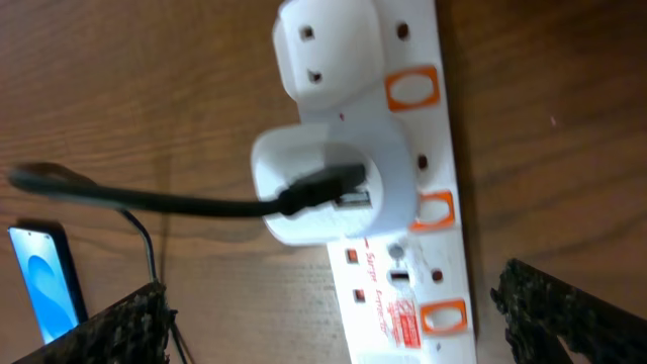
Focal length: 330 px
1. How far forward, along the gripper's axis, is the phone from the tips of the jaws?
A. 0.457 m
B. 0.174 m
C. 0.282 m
B
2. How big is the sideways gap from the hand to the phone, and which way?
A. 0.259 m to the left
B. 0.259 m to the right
A
